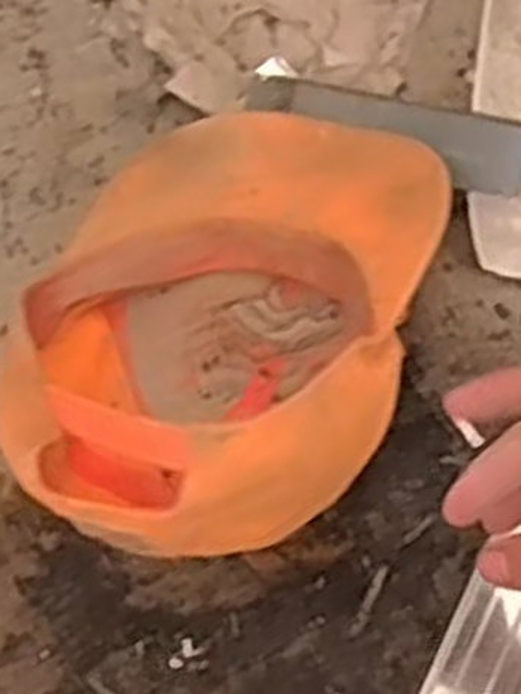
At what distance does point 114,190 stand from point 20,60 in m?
0.12

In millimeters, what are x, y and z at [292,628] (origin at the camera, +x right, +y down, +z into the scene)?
(16, 137, 591)

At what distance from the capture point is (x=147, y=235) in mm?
600

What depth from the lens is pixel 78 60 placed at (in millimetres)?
677

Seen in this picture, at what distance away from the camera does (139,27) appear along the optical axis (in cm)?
67.6

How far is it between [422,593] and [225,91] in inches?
11.29

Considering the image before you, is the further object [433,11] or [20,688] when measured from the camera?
[433,11]

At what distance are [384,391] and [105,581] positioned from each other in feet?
0.59

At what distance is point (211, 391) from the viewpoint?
62.2 centimetres

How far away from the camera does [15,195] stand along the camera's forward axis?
64.9 cm

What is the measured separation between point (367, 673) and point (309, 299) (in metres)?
0.19

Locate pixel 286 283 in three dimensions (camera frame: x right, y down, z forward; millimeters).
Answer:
(13, -33, 613)

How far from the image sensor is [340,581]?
59.2cm

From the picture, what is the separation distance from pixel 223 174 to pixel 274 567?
0.660 ft

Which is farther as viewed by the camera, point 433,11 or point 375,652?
point 433,11

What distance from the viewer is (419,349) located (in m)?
0.63

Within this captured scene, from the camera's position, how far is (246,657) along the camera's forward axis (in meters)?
0.58

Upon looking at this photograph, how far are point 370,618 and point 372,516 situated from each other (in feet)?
0.17

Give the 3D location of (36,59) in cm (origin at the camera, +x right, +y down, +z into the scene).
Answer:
(-12.7, -16.3, 67.6)

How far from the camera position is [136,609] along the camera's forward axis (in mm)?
593
